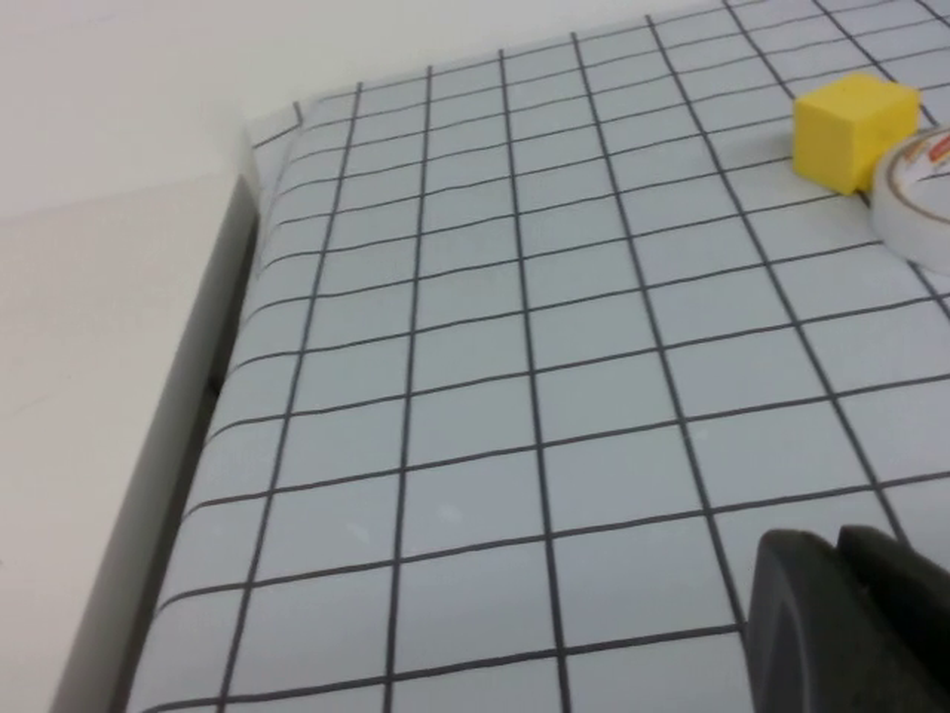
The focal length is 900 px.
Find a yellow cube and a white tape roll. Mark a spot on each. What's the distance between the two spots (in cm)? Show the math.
Yellow cube: at (858, 115), depth: about 36.6 cm
White tape roll: at (909, 226), depth: about 33.9 cm
Gap in the image plane: about 5.0 cm
Depth gap = 36.6 - 33.9 = 2.7 cm
Total distance = sqrt(gap in the image plane^2 + depth gap^2) = sqrt(5.0^2 + 2.7^2) = 5.7 cm
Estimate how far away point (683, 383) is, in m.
0.317
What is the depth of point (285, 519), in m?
0.307
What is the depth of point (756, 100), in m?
0.478
